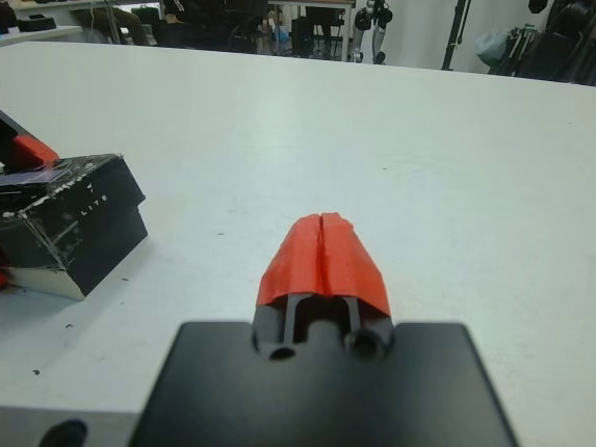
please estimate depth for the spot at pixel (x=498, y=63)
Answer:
262.6 cm from the camera.
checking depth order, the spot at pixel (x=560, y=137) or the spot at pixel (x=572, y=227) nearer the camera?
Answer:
The spot at pixel (x=572, y=227), by the look of it.
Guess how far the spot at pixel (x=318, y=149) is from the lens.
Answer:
The camera is 27.4 cm from the spot at pixel (x=318, y=149).
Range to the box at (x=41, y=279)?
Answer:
Somewhere near 13.0 cm.
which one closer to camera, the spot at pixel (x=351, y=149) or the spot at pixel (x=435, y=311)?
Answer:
Closer: the spot at pixel (x=435, y=311)
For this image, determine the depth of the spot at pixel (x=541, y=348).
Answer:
I'd say 11.2 cm.
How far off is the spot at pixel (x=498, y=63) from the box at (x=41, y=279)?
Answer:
I'd say 337.4 cm.
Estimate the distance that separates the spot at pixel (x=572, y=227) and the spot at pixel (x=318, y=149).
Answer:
Straight line: 19.0 cm.
